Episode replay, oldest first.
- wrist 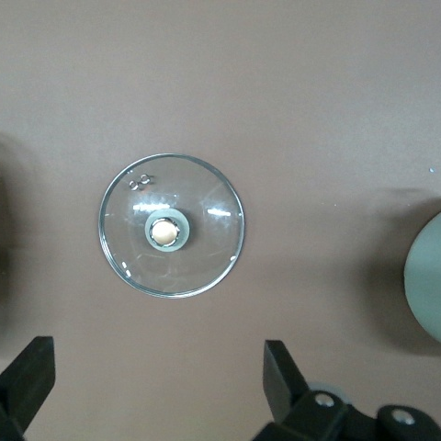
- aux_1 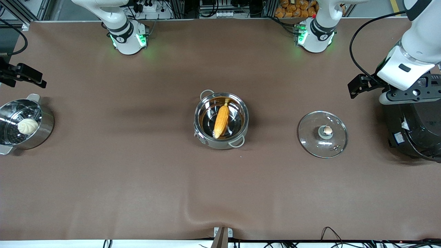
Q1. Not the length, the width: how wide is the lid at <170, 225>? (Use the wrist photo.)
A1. About 24.0 cm

